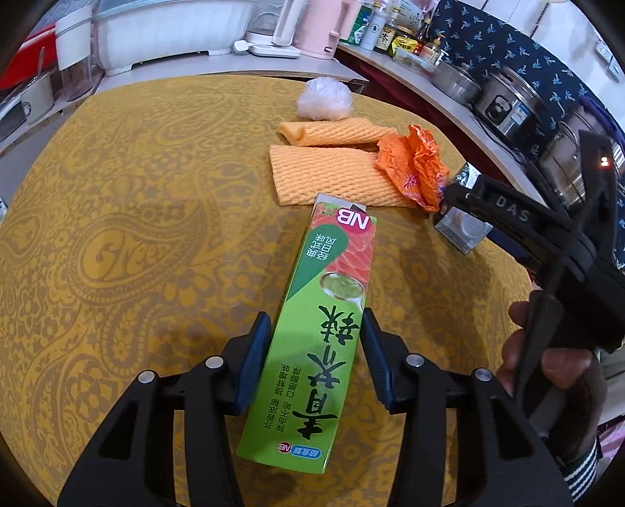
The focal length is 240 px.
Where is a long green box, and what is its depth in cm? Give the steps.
Position in the image: (318, 324)
Edge pixels: (276, 325), (357, 346)
Span in pixels = sqrt((357 - 276)**2 + (346 - 325)**2) = 84 px
Real span ~ 3.7 cm
Depth = focal length * real span / span in pixels = 240 * 3.7 / 84 = 10.6 cm
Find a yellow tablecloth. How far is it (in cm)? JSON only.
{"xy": [137, 234], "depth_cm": 13.0}
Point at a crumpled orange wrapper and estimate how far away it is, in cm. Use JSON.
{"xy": [414, 168], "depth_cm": 19.2}
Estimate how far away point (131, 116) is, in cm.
19.0
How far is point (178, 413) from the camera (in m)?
0.090
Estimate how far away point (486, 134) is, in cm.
49.6
